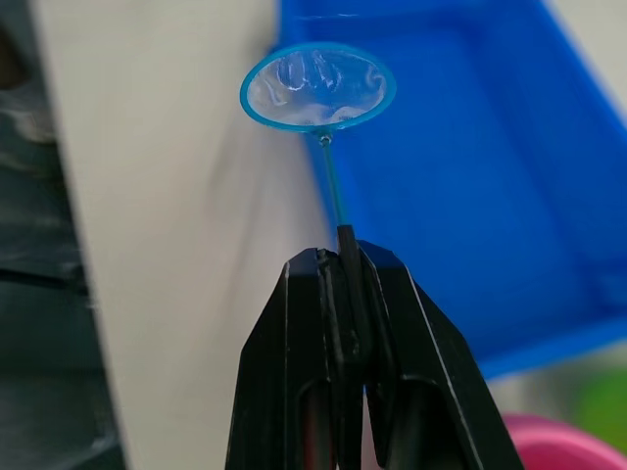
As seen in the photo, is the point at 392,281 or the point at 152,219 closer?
the point at 392,281

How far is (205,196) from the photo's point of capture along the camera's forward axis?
0.262m

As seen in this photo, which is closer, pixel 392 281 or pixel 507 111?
pixel 392 281

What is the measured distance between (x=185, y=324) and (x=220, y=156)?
0.119 m

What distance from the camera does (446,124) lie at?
0.970 ft

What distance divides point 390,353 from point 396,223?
0.208 meters

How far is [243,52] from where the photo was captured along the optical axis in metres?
0.310

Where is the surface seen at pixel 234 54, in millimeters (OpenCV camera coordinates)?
(-64, -144, 309)

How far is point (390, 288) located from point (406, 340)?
0.036 ft

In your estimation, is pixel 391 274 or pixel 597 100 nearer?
pixel 391 274

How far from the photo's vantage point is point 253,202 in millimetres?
264

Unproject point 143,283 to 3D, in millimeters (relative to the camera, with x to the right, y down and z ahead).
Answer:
(-107, 33, 242)

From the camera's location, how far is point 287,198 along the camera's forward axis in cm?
26.7

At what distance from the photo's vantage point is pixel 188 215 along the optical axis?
25.6cm

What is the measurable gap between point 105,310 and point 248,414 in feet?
0.700

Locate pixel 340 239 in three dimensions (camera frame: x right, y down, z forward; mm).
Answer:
(6, 2, 89)

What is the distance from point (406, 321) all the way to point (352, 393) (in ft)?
0.049

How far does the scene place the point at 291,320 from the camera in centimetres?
6.5

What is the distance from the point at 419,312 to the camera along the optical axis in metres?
0.065

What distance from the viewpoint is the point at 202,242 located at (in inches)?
9.83

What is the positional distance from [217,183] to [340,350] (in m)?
0.222
